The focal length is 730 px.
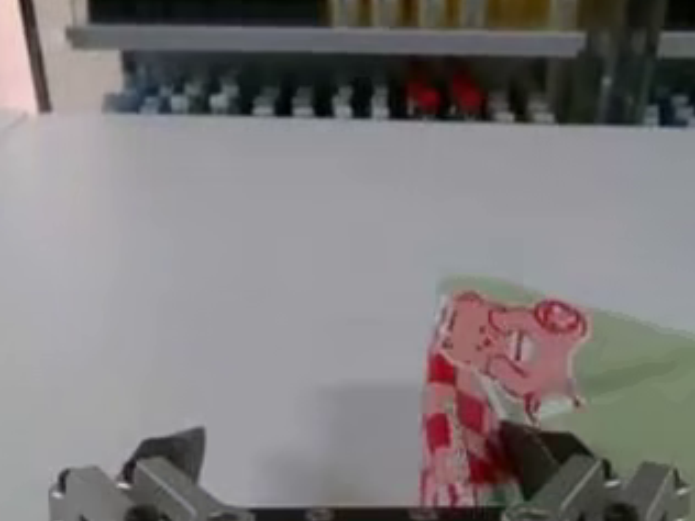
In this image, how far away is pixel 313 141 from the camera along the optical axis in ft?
1.774

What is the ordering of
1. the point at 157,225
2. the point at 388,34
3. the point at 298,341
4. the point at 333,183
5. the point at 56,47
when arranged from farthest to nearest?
the point at 56,47 > the point at 388,34 > the point at 333,183 > the point at 157,225 > the point at 298,341

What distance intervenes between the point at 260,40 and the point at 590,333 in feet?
3.406

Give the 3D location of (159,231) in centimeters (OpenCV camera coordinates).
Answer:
(-10.9, -1.7, 41.6)

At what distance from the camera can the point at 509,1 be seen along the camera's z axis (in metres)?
1.218

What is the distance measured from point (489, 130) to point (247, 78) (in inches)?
39.49

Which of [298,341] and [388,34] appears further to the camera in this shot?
[388,34]

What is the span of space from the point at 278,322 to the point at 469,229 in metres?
0.139

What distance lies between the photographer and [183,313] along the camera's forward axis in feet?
1.137

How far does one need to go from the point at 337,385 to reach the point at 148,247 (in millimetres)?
156

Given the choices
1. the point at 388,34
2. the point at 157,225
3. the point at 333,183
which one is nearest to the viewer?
the point at 157,225

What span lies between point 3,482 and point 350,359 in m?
0.146

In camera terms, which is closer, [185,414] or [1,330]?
[185,414]

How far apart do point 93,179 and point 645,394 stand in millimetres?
361

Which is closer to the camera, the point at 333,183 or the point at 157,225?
the point at 157,225

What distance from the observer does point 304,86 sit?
4.814ft

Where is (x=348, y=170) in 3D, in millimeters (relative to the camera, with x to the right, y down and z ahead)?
(0, -61, 497)

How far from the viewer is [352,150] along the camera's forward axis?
0.525 meters

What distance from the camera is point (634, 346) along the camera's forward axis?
30.3cm

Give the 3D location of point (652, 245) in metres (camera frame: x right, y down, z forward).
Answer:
(0.169, -0.008, 0.410)

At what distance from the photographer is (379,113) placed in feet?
4.317

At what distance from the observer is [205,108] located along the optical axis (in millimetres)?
1326

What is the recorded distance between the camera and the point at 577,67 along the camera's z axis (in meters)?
1.264
